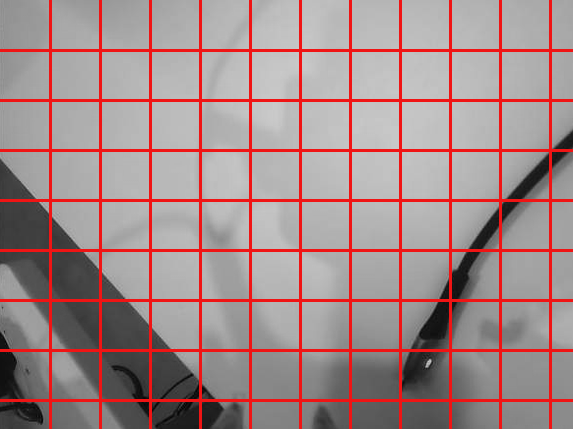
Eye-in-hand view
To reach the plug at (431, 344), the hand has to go right.
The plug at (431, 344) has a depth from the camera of fifteen centimetres.
